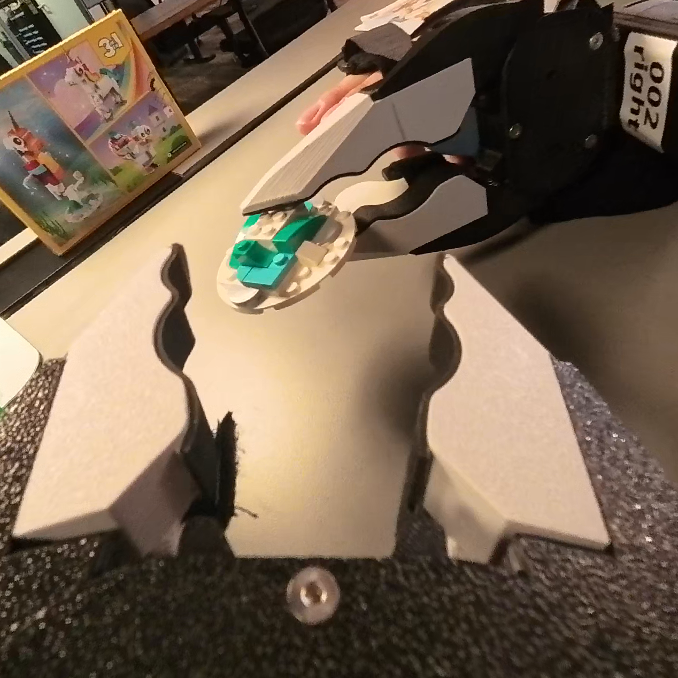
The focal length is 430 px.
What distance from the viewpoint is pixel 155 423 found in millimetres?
74

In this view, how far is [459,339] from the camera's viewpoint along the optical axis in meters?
0.097

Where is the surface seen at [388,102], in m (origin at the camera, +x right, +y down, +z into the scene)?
(0.018, -0.088, 0.152)

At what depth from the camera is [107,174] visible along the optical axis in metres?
0.395

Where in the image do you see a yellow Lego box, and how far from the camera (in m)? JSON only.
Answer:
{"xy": [62, 138], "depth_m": 0.356}

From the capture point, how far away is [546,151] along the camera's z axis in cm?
18.4

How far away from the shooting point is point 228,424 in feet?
0.707

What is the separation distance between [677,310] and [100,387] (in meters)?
0.209

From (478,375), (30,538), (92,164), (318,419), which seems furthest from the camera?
(92,164)

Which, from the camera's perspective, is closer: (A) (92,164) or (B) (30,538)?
(B) (30,538)

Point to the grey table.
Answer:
(351, 33)

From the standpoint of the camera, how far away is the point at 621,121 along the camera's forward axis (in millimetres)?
184

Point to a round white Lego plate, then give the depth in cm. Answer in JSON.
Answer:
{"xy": [310, 278], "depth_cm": 15.4}

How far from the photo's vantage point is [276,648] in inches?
1.92

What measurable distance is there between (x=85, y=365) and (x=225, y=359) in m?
0.160

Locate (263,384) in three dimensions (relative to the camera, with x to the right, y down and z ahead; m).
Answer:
(-0.040, 0.022, 0.225)

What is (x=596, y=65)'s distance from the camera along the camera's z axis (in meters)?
0.169

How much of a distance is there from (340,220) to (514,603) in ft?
0.462

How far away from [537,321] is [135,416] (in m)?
0.176

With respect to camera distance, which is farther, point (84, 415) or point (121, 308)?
point (121, 308)
